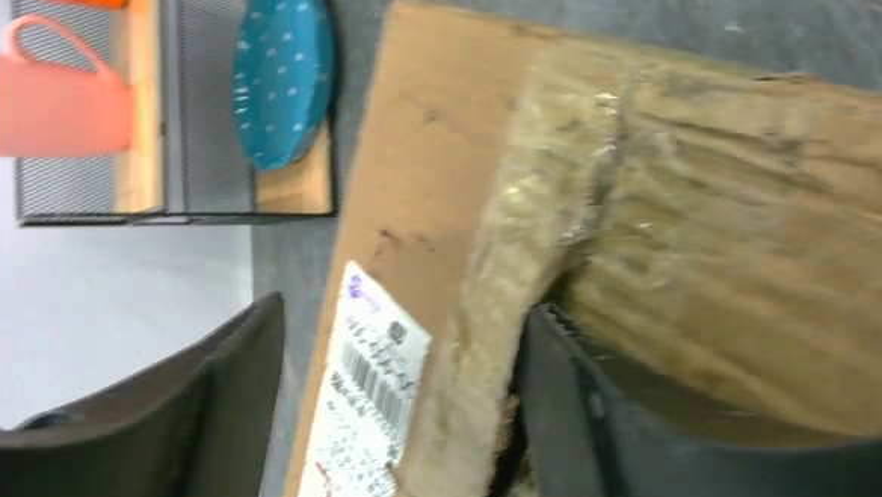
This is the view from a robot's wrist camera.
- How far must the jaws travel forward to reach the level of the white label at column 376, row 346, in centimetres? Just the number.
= 0.9
